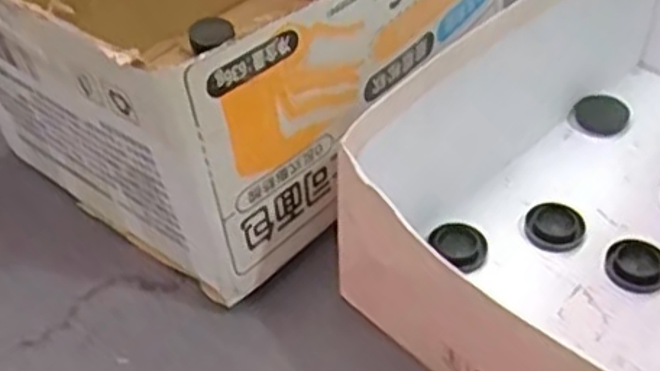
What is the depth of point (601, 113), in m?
0.523
